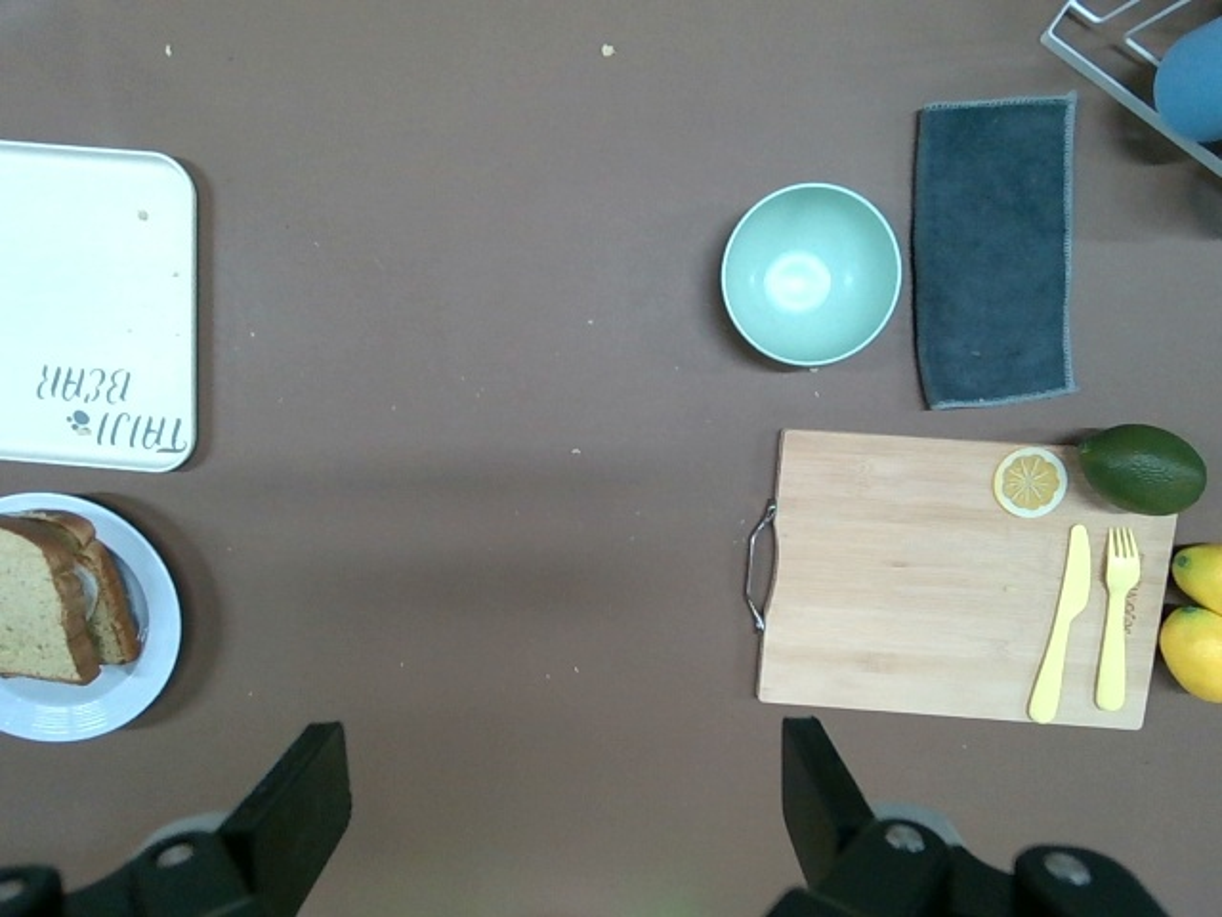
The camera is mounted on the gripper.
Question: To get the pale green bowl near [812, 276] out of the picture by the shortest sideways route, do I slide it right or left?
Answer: Right

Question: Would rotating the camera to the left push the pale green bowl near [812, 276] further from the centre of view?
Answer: Yes

